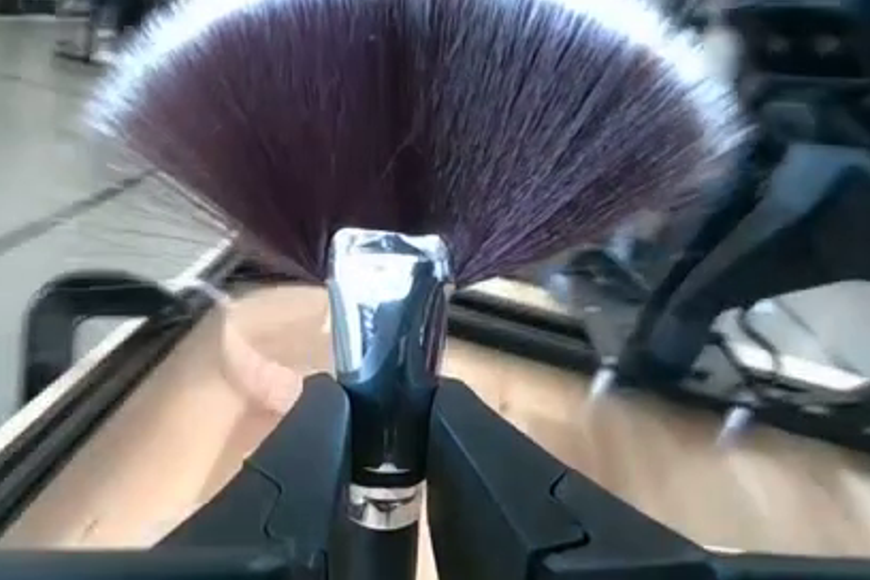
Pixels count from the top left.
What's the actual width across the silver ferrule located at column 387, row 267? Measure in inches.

0.6 in.

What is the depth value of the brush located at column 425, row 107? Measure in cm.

10.1 cm.

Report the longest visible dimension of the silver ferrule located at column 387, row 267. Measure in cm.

3.6 cm.

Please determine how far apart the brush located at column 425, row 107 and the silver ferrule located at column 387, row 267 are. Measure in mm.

25 mm.

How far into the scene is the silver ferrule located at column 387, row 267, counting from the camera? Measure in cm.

9.8 cm.

